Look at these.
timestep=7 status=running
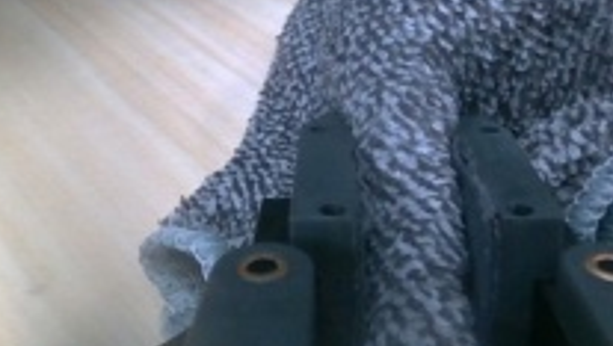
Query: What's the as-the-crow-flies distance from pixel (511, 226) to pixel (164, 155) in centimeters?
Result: 9.1 cm
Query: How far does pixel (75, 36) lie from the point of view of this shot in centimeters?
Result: 16.2 cm
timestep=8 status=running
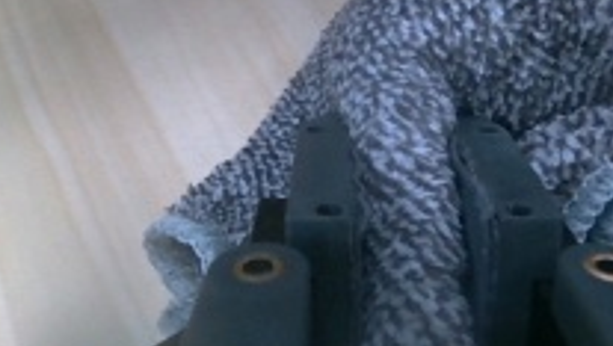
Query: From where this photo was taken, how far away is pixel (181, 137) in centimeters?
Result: 14.9 cm
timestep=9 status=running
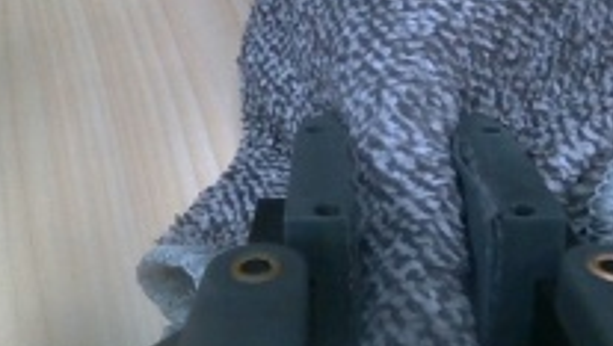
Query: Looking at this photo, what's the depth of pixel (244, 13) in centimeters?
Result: 18.0 cm
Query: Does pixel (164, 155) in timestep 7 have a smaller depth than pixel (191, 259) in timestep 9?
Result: no
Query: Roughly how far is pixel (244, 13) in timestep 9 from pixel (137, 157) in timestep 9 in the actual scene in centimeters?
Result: 5.0 cm
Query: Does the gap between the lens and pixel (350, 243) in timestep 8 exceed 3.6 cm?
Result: yes
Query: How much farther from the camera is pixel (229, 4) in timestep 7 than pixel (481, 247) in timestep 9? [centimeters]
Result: 7.8 cm
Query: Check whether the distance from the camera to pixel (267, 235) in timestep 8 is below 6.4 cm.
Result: no
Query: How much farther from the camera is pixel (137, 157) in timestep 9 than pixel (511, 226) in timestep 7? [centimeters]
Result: 9.9 cm
